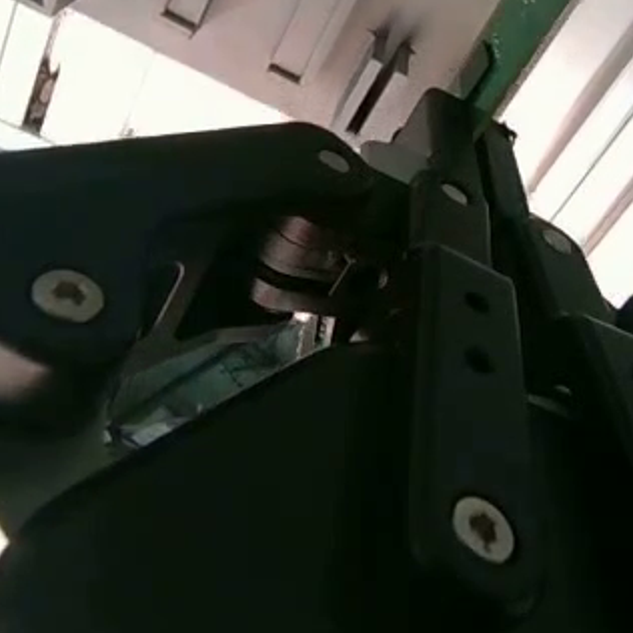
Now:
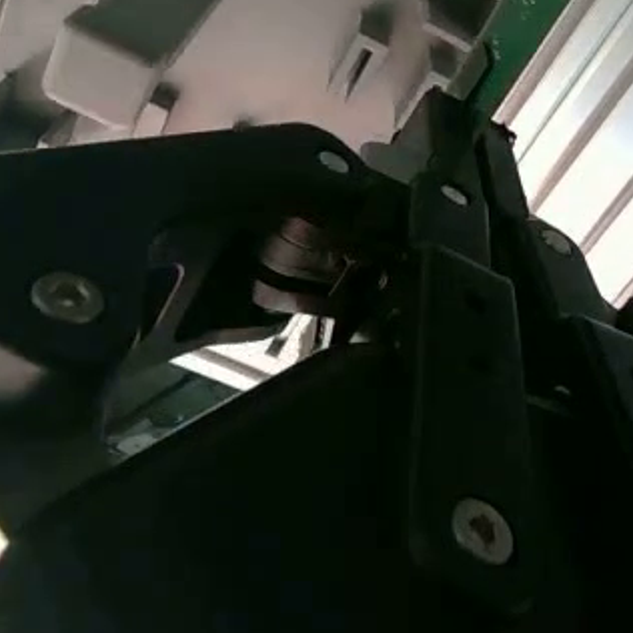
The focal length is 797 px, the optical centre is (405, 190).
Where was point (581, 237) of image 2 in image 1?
out of view
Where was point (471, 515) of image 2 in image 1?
on the gripper
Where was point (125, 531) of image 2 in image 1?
on the gripper
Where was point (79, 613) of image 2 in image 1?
on the gripper
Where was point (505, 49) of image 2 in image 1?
moved
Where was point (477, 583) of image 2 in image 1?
on the gripper
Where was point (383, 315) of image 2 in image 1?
on the gripper
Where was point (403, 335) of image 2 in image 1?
on the gripper
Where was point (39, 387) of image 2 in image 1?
on the gripper
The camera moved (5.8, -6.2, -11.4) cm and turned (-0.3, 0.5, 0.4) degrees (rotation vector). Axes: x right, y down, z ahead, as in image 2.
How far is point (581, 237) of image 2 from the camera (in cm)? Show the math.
In image 1: out of view, so can't triangulate
Depth ≈ 43.4 cm
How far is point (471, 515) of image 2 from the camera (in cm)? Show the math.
In image 1: it moves with the camera, so can't triangulate
Depth ≈ 6.8 cm
